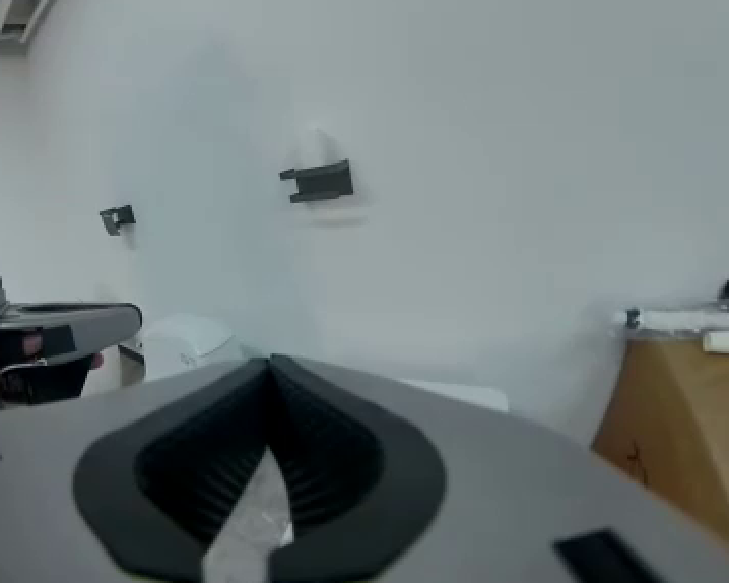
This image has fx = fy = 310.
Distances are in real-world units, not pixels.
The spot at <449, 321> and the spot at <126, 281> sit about 1593 mm from each other.
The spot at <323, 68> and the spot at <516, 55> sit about 466 mm from each other.
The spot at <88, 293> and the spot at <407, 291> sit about 2125 mm from each other.
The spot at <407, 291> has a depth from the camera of 896 mm.
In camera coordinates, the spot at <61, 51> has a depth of 801 mm.
